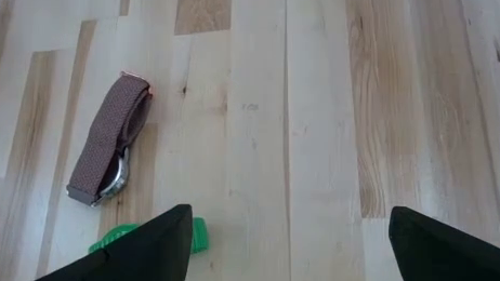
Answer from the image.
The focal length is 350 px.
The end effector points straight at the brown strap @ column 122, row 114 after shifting ten centimetres to the left and zero centimetres up.
